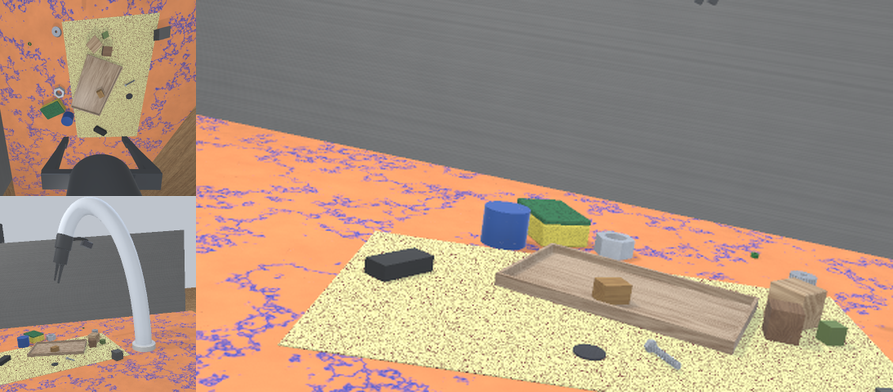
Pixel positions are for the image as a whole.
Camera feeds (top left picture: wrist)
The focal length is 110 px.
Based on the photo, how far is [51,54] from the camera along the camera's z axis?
35.9 cm

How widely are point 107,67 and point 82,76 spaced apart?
0.317 feet

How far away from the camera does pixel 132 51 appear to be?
0.379 meters

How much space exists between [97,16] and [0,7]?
29.4cm

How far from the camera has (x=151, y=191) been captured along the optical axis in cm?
199.4

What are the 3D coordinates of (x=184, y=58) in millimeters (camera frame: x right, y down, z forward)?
(290, -136, 406)

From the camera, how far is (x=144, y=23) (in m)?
0.347

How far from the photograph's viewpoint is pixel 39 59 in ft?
1.186

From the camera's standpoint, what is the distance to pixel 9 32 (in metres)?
0.316

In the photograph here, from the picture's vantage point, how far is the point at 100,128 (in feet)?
1.657

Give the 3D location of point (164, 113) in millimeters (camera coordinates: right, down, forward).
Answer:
(280, 65, 504)

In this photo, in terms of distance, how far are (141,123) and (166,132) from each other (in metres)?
0.139

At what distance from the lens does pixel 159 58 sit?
1.312 feet

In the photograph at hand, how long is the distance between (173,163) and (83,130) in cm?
179.0

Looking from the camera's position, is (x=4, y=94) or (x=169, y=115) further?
(x=169, y=115)

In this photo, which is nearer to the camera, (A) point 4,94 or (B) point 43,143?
(A) point 4,94
